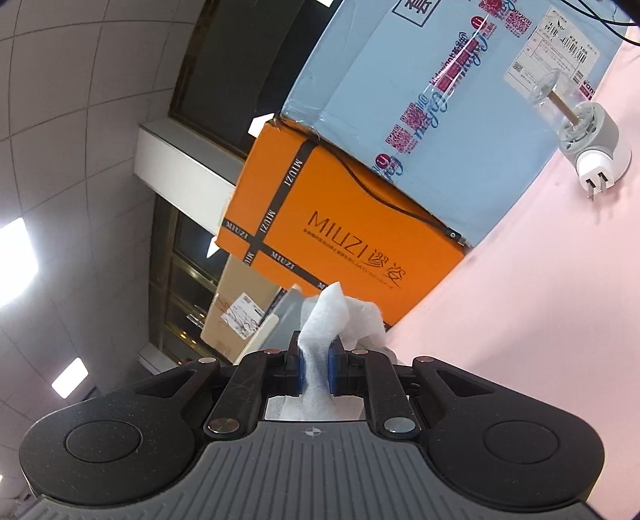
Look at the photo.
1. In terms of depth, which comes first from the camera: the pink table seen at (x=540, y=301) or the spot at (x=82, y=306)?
pink table seen at (x=540, y=301)
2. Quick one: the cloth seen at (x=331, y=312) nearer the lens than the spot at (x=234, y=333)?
yes
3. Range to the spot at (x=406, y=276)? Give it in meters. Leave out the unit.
0.379
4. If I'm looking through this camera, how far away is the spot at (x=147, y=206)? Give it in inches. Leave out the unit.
112.9
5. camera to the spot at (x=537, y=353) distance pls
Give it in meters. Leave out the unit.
0.144
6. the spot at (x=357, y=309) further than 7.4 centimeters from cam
yes
